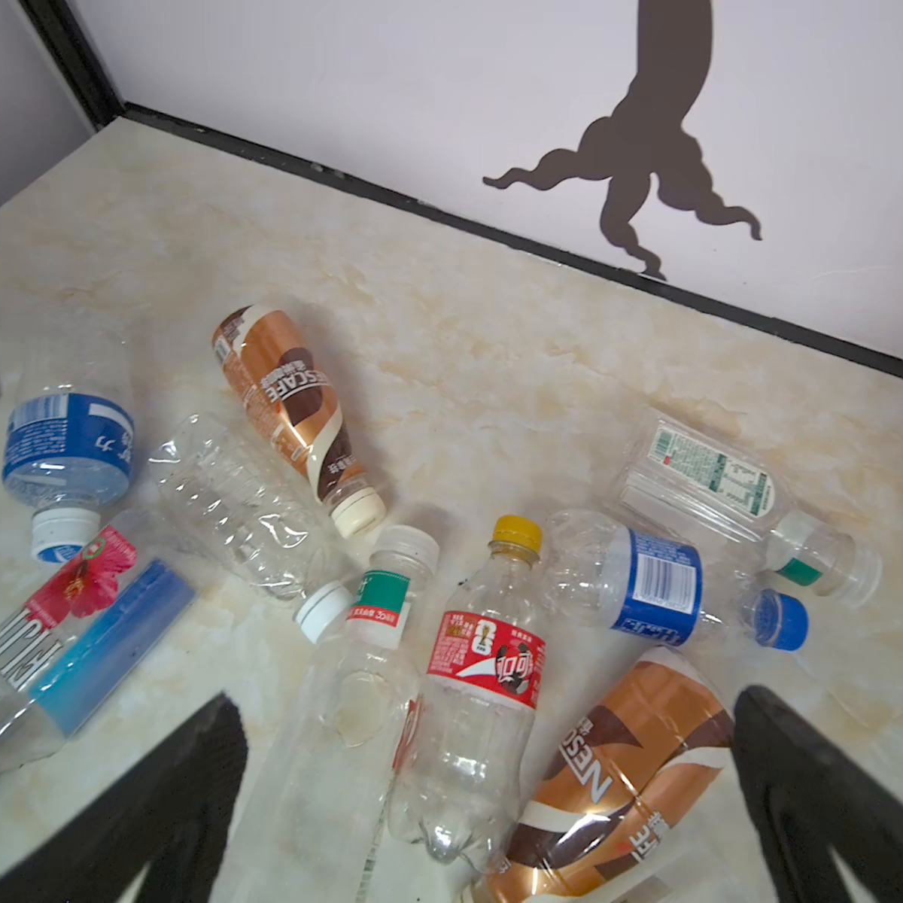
lateral correction for the yellow cap: right
fingers to the yellow cap forward along the gripper's axis: 0.186 metres
the blue-labelled bottle at column 33, row 682 ahead of fingertips along the approach axis: 0.112 metres
